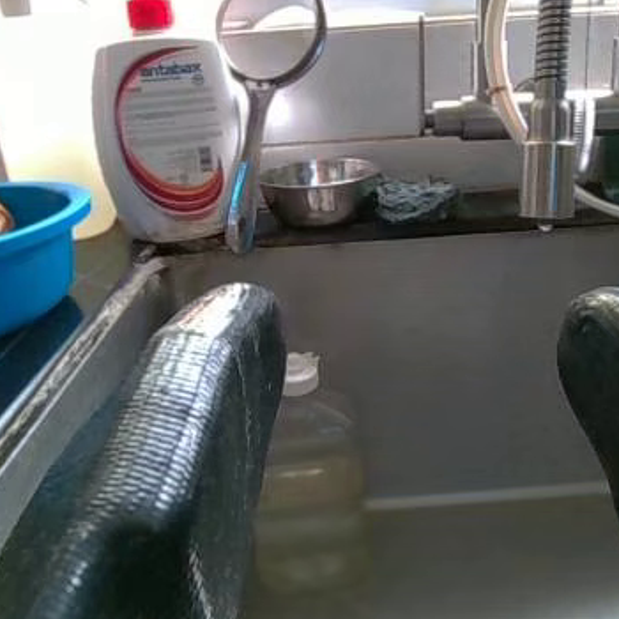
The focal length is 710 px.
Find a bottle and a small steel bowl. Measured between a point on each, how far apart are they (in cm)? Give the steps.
Bottle: at (167, 115), depth ≈ 44.7 cm
Small steel bowl: at (312, 195), depth ≈ 46.7 cm
Difference in the image plane ≈ 10.3 cm
Depth difference = 46.7 - 44.7 = 2.0 cm
Straight-line distance = sqrt(difference in the image plane^2 + depth difference^2) = sqrt(10.3^2 + 2.0^2) = 10.5 cm
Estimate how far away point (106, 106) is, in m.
0.441
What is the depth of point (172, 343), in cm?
7.3
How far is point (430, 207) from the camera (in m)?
0.470
